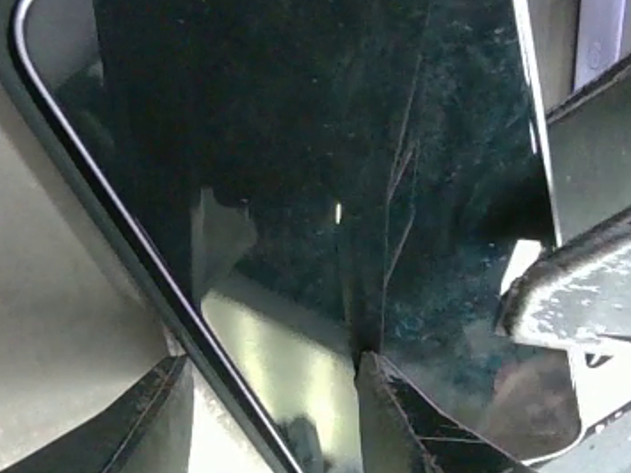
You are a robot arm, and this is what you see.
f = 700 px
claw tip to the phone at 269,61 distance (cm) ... 6.6
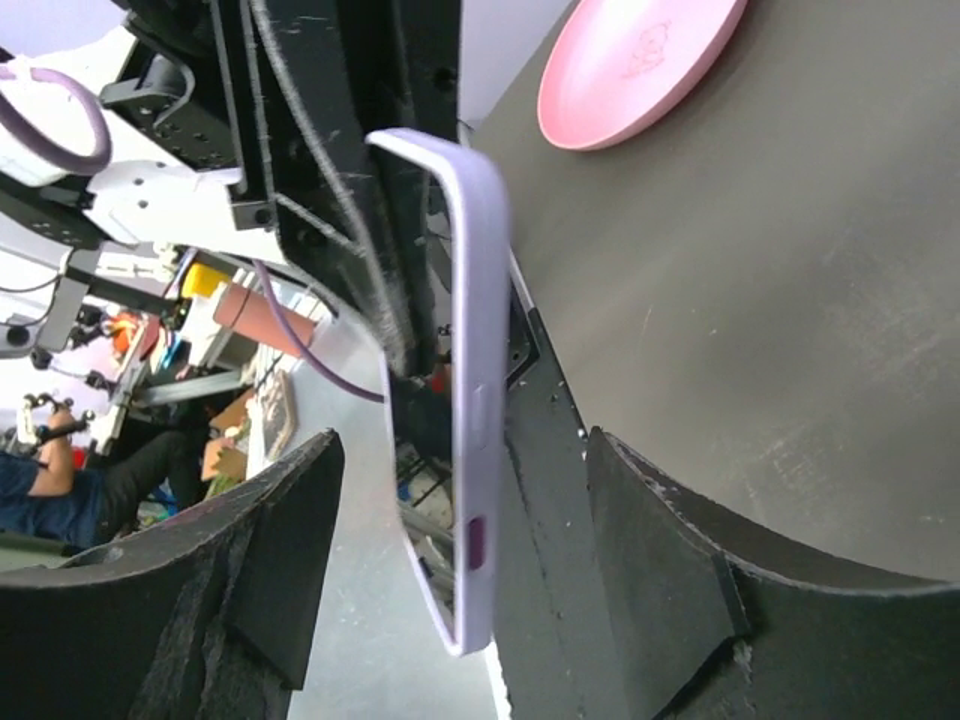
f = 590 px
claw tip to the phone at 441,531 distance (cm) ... 4.5
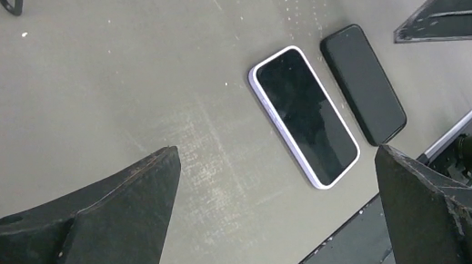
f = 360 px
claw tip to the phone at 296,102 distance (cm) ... 23.3
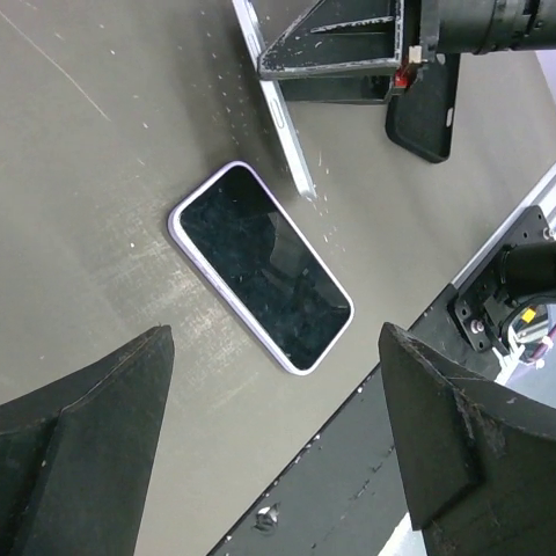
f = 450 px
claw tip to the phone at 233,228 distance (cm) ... 16.8
